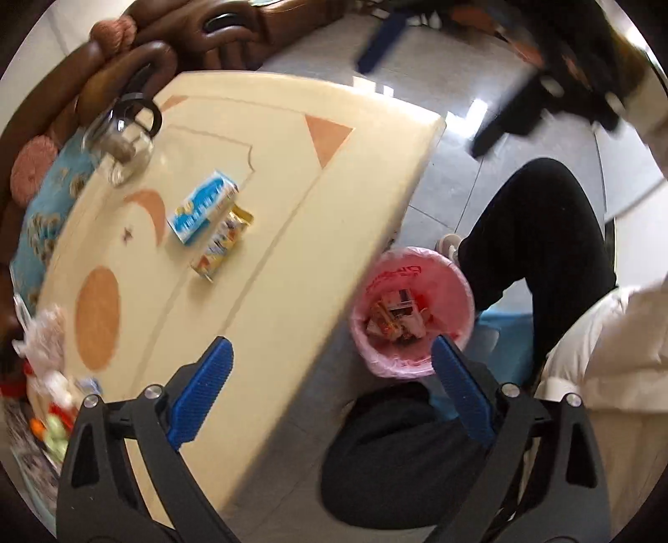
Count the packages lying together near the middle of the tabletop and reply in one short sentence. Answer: There are two packages lying there.
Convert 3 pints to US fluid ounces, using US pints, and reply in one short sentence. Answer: Three US pints equal 48 US fluid ounces.
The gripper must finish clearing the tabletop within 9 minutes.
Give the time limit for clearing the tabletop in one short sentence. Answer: The time limit is 9 minutes.
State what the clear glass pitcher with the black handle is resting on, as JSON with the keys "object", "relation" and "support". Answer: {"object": "glass pitcher", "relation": "on", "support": "cream table"}
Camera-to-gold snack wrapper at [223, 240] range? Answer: 30.6 cm.
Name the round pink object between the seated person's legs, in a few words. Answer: A pink-lined trash bin
